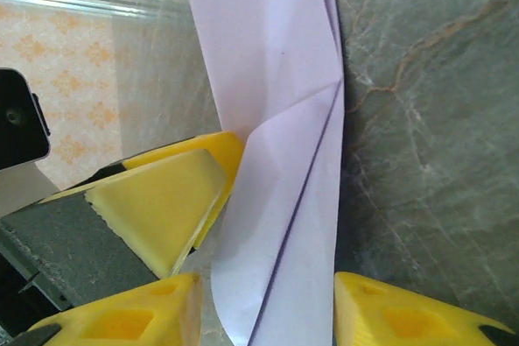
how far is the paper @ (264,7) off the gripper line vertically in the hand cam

6.8 centimetres up

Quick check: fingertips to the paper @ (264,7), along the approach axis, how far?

8.6 centimetres

